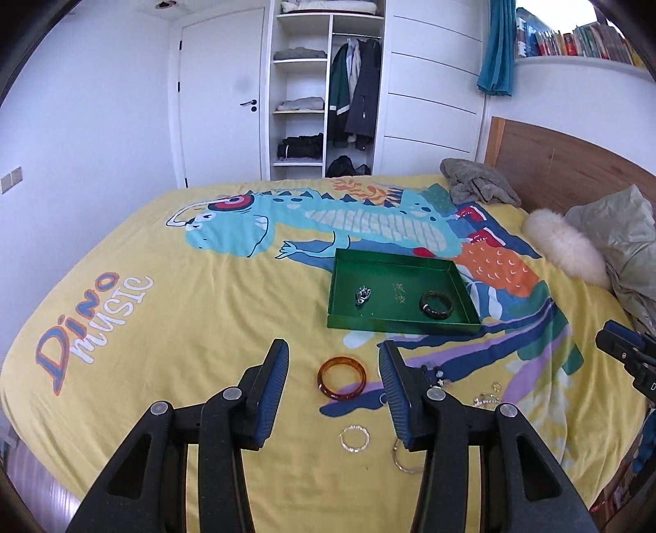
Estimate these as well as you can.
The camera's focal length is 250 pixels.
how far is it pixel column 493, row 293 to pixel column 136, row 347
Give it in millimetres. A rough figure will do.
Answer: ~765 mm
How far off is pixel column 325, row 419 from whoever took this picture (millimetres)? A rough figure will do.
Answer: Around 318 mm.
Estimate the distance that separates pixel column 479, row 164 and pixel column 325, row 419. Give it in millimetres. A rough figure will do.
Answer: That's roughly 1134 mm.
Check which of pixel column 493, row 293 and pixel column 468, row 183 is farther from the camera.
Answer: Pixel column 468, row 183 is the more distant one.
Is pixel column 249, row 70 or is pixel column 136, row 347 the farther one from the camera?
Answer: That would be pixel column 249, row 70.
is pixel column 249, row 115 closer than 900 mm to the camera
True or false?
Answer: False
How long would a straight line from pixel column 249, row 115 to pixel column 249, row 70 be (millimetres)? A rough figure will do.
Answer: Roughly 427 mm in a straight line.
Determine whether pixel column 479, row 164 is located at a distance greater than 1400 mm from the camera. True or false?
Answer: False
